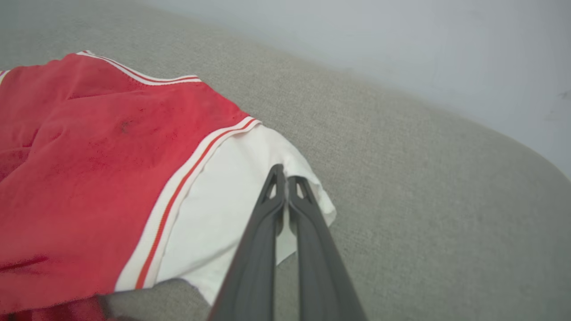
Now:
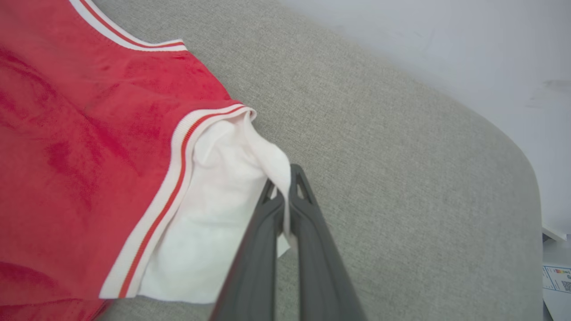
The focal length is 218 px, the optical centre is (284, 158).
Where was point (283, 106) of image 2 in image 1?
[306, 141]
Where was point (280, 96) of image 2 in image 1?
[303, 133]
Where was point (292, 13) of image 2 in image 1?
[306, 62]
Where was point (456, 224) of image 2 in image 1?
[496, 243]
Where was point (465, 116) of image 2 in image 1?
[484, 135]
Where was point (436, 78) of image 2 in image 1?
[448, 104]
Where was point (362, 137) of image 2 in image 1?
[384, 163]
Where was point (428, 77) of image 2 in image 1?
[440, 104]
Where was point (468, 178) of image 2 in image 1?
[500, 194]
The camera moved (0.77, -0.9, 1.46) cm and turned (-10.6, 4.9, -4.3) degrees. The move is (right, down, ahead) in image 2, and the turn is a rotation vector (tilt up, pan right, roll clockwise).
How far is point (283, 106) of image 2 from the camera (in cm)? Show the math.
Match in image 1: (306, 141)
Lens distortion: small
Corrected for the turn = (306, 141) rotated by (10.6, -4.9, 4.3) degrees = (290, 101)
Parallax in x = 290 - 283 = 7 px, too small to triangulate
Estimated depth ≈ 19.8 cm
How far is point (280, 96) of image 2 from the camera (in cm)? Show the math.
Match in image 1: (303, 133)
Lens distortion: small
Corrected for the turn = (303, 133) rotated by (10.6, -4.9, 4.3) degrees = (288, 92)
Parallax in x = 288 - 280 = 8 px, too small to triangulate
Estimated depth ≈ 20.2 cm
